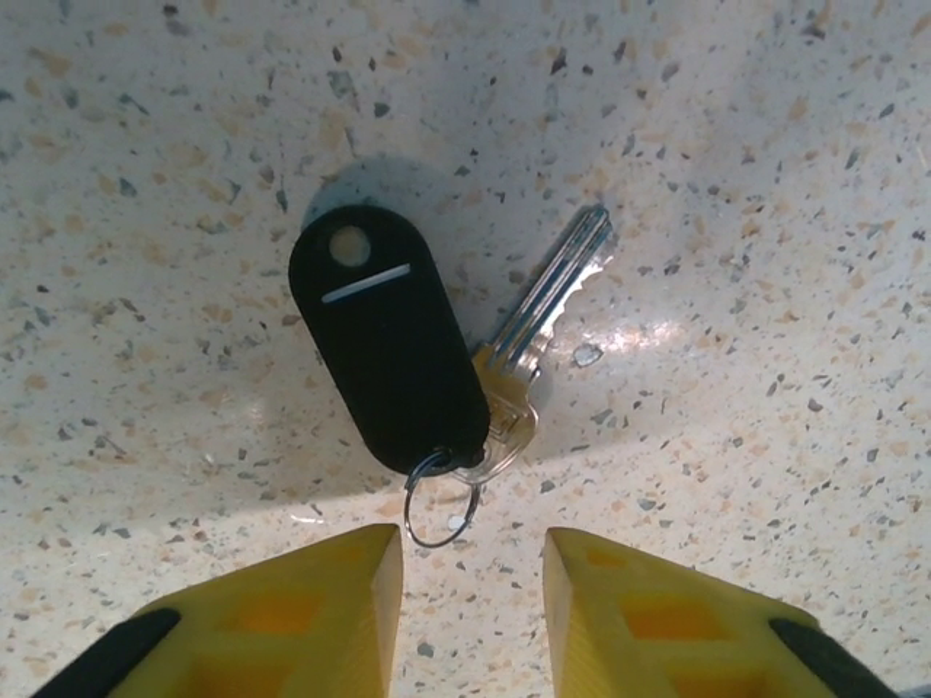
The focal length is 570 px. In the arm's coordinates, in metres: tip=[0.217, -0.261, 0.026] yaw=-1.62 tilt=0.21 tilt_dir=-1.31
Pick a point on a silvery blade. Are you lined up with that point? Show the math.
Silvery blade: pixel (553, 291)
Where the gripper would land: (456, 493)
Offset right in the image ≈ 0.016 m
Offset up in the image ≈ 0.040 m
Image right, in the arm's axes = (cos(yaw), sin(yaw)) = (cos(-1.62), sin(-1.62)) = (-0.049, -0.999)
Image up, in the arm's axes = (-sin(yaw), cos(yaw)) = (0.999, -0.049)
Move = offset right × image right + offset up × image up = 0.016 × (-0.049, -0.999) + 0.040 × (0.999, -0.049) = (0.039, -0.018) m
Goal = tip + move = (0.217, -0.261) + (0.039, -0.018) = (0.256, -0.279) m
Distance to move = √(0.039² + (-0.018)²) = 0.043 m
Lined up (within 0.02 m)? 0.043 ≥ 0.02, so no
